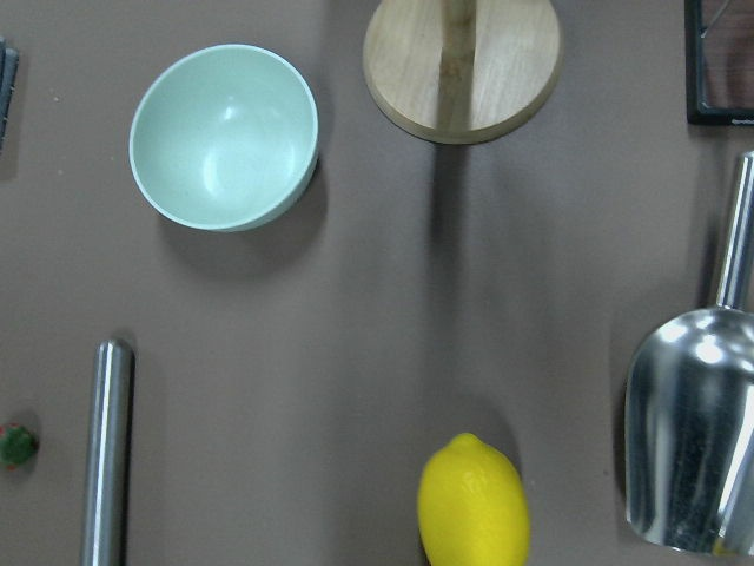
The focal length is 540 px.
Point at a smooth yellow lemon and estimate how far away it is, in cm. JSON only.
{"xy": [473, 500], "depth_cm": 29.6}
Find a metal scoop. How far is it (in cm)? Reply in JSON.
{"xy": [689, 395], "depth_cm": 32.3}
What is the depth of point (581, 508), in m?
0.34
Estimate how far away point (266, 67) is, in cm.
39.0
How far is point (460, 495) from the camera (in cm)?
29.8
